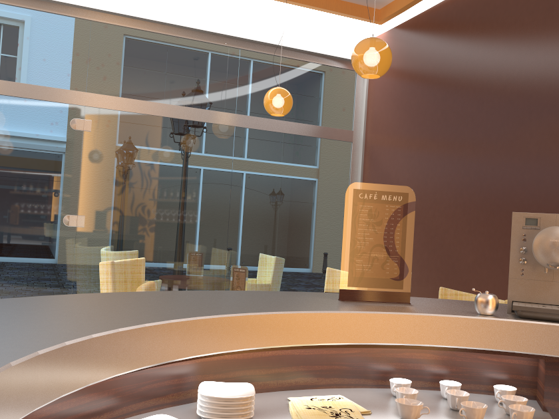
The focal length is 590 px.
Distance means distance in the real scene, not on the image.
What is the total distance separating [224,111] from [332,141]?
141 centimetres

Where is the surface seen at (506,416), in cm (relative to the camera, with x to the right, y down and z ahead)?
(67, 61, 174)

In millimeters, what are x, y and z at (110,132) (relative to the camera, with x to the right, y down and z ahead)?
(-1783, -812, 6279)

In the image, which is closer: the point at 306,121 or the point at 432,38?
the point at 432,38

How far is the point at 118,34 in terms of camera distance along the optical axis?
632 centimetres

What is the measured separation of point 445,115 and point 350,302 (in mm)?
4324

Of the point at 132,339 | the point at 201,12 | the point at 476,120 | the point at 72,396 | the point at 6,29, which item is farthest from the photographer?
the point at 201,12

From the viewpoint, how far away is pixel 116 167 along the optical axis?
20.7 ft

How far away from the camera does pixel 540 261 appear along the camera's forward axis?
187 centimetres

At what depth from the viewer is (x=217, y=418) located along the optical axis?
59.2 inches

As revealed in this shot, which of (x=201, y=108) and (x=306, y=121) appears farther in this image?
(x=306, y=121)

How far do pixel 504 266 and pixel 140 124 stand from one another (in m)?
3.95

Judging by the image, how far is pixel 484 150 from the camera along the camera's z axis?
528 cm

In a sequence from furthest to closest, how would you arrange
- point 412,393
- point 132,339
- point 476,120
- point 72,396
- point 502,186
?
point 476,120
point 502,186
point 412,393
point 72,396
point 132,339

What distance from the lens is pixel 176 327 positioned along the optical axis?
1.40 metres

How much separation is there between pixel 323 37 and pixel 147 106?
230 centimetres

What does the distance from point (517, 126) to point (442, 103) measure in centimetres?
119

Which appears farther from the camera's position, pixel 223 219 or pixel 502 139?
pixel 223 219

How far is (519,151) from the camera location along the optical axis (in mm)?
4820

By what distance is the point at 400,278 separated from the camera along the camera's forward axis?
2.07m

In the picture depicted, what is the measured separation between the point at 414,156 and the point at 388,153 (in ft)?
1.78

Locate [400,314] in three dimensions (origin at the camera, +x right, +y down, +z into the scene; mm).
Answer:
(371, 324, 1800)

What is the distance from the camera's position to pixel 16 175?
5925 mm
